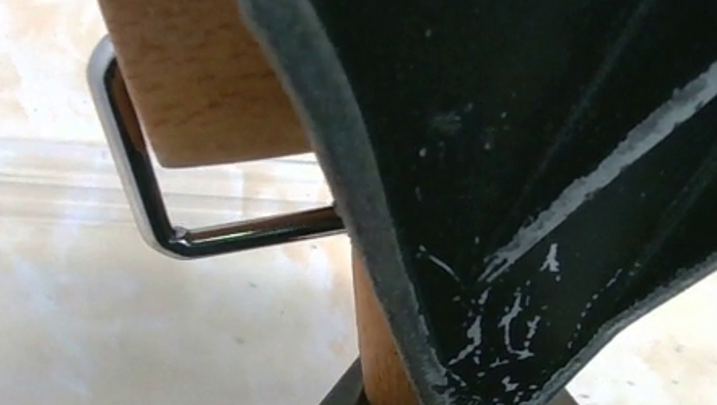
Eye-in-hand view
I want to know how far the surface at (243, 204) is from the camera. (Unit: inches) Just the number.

10.1

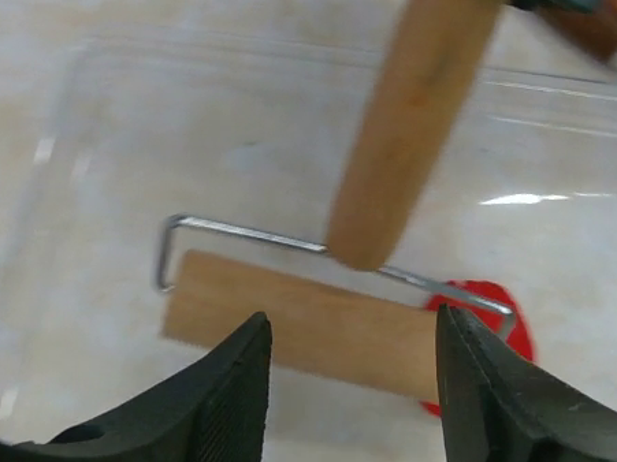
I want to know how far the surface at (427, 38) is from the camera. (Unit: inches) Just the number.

5.3

